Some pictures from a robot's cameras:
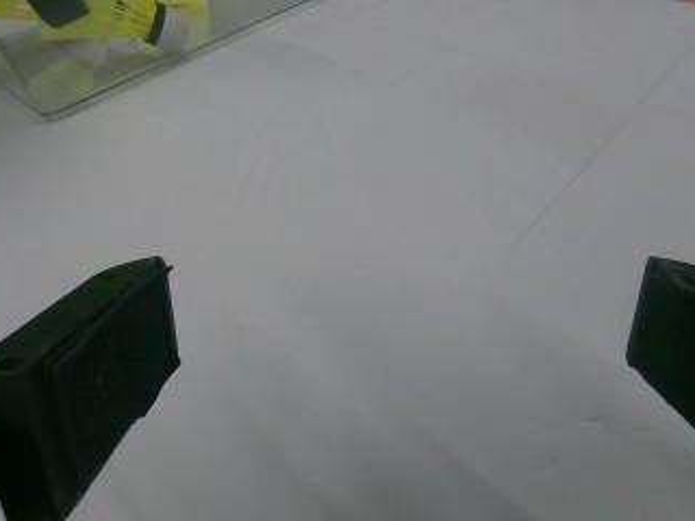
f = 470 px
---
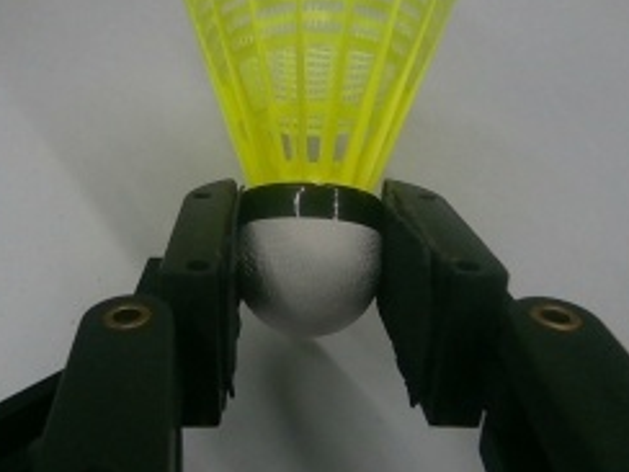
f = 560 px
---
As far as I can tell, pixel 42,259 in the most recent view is 13.1 centimetres from the camera.
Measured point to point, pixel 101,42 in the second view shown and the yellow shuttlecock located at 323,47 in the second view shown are 12.1 centimetres apart.
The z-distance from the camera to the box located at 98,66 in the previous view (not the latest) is 28.2 centimetres.
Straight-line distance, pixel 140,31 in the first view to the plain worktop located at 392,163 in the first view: 18.3 centimetres.
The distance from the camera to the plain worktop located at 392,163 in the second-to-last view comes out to 22.3 centimetres.
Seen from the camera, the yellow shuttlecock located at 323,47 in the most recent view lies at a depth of 8.0 centimetres.
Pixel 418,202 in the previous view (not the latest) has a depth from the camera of 20.3 centimetres.
